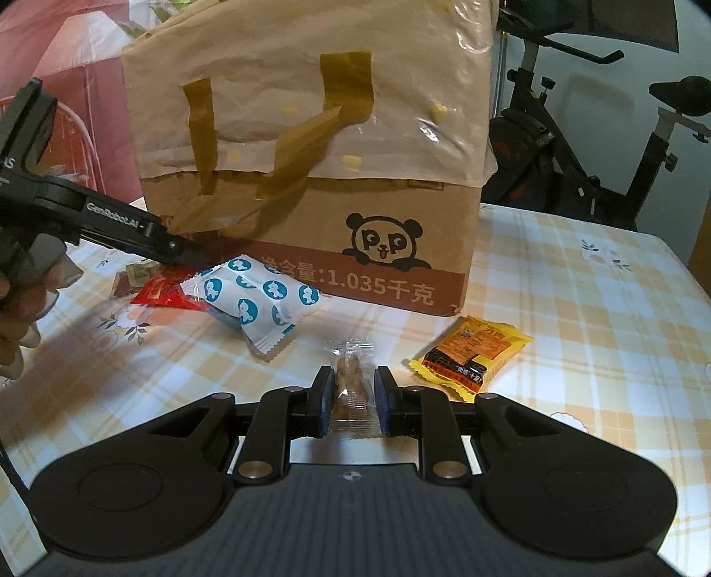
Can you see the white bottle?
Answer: No.
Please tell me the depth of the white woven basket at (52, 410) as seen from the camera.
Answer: Not visible.
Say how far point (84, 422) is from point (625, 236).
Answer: About 570 mm.
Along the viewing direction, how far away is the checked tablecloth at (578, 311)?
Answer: About 206 mm.
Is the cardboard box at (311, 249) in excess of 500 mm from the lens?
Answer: No.
